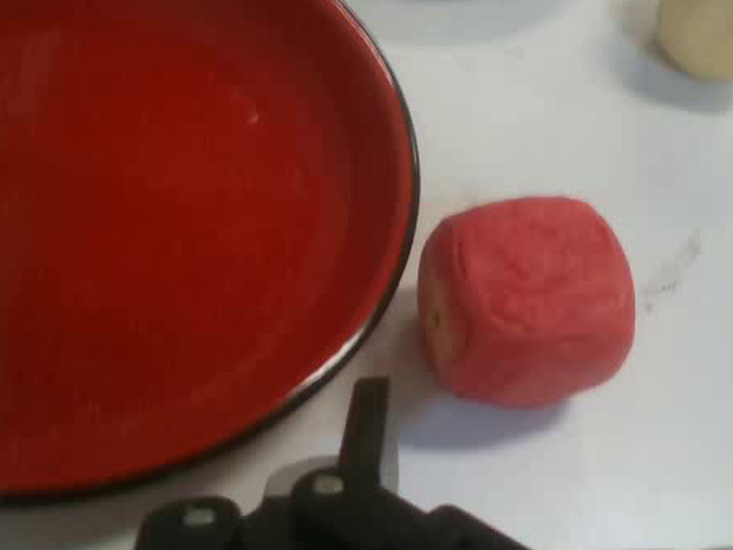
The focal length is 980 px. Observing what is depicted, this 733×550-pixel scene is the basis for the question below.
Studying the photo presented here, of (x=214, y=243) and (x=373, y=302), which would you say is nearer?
(x=373, y=302)

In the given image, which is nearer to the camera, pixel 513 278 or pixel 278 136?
pixel 513 278

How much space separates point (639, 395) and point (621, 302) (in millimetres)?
73

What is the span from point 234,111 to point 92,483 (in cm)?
16.1

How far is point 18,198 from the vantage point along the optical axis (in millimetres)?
344

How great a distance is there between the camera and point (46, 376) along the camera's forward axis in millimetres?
314

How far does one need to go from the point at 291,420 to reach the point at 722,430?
0.160 metres

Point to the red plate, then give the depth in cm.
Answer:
[116, 164], 35.9 cm

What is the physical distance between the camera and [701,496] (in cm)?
34.8

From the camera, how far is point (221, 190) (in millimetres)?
362

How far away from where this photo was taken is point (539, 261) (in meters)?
0.306

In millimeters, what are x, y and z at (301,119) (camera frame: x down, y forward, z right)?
(-60, 379, -25)

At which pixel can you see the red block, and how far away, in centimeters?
(529, 299), 29.9 centimeters

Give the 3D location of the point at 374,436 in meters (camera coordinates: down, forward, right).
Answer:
(0.024, 0.148, 0.001)

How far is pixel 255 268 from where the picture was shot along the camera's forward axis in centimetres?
34.8

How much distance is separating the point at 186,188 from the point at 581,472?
0.172 meters

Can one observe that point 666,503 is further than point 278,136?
No

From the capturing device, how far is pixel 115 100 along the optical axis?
372 millimetres

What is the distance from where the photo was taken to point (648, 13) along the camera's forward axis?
0.473 meters
